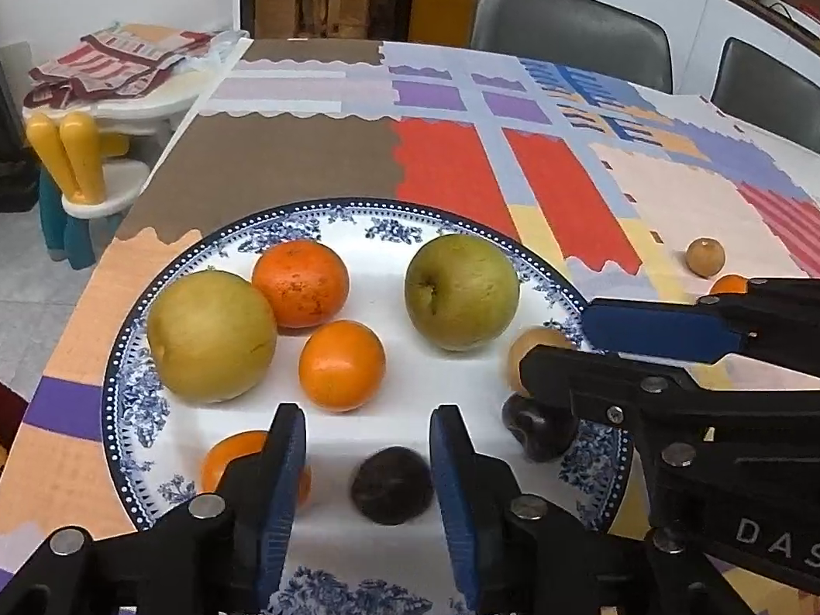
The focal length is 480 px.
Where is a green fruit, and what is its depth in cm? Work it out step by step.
Pixel: (460, 290)
Opposite edges: (438, 237), (483, 343)
Size in pixels = √((483 - 438)² + (343 - 237)²) = 115 px
Real size ≈ 4.5 cm
Depth = focal length × real size / size in pixels = 480 × 4.5 / 115 = 18.8 cm
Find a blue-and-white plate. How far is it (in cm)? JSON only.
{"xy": [366, 587], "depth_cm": 12.6}
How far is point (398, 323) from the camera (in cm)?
21.1
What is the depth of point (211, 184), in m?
0.286
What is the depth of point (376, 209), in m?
0.256
